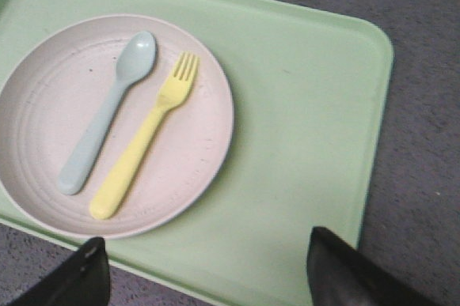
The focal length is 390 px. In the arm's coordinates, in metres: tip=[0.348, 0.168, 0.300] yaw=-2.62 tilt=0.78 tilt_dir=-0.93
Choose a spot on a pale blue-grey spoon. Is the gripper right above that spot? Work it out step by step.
Pale blue-grey spoon: pixel (106, 123)
Spot straight below the gripper: (242, 299)
Gap right in the picture ≈ -0.107 m
Gap up in the picture ≈ 0.139 m
Picture right, in the arm's axes = (cos(yaw), sin(yaw)) = (cos(-2.62), sin(-2.62)) = (-0.867, -0.498)
Picture up, in the arm's axes = (-sin(yaw), cos(yaw)) = (0.498, -0.867)
Move = gap right × picture right + gap up × picture up = -0.107 × (-0.867, -0.498) + 0.139 × (0.498, -0.867) = (0.162, -0.067) m
Target = tip + move = (0.348, 0.168) + (0.162, -0.067) = (0.510, 0.101) m
Distance to move = √(0.162² + (-0.067)²) = 0.175 m
Lined up (within 0.02 m)? 0.175 ≥ 0.02, so no
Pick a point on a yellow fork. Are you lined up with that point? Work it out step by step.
Yellow fork: pixel (146, 144)
Spot straight below the gripper: (242, 299)
Gap right in the picture ≈ -0.072 m
Gap up in the picture ≈ 0.119 m
Picture right, in the arm's axes = (cos(yaw), sin(yaw)) = (cos(-2.62), sin(-2.62)) = (-0.867, -0.498)
Picture up, in the arm's axes = (-sin(yaw), cos(yaw)) = (0.498, -0.867)
Move = gap right × picture right + gap up × picture up = -0.072 × (-0.867, -0.498) + 0.119 × (0.498, -0.867) = (0.122, -0.067) m
Target = tip + move = (0.348, 0.168) + (0.122, -0.067) = (0.470, 0.101) m
Distance to move = √(0.122² + (-0.067)²) = 0.139 m
Lined up (within 0.02 m)? 0.139 ≥ 0.02, so no
